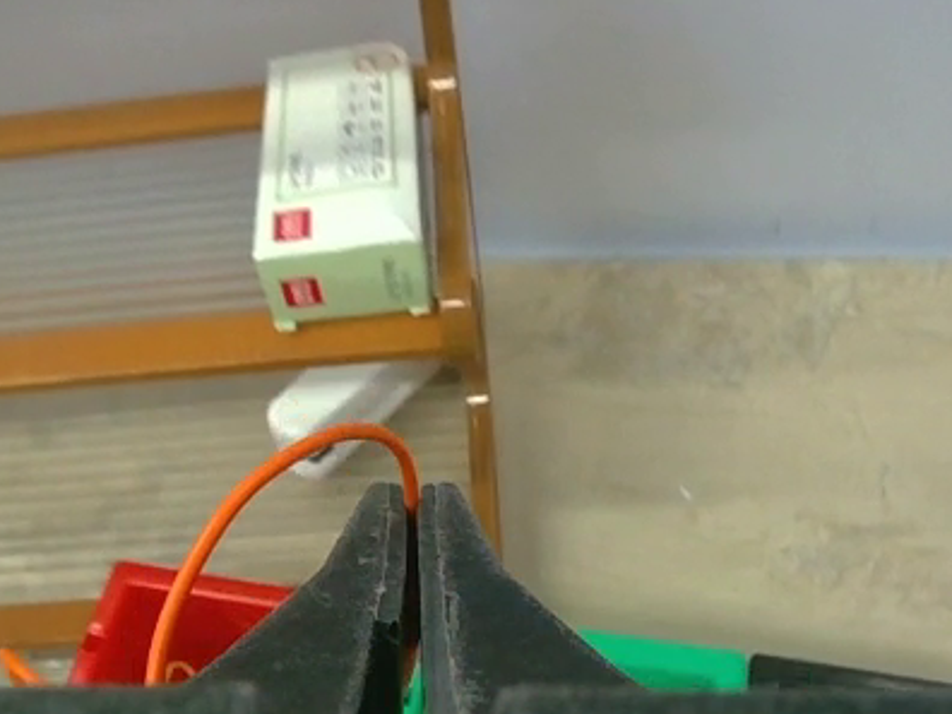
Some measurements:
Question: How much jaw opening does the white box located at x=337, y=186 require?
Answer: Approximately 5.5 cm

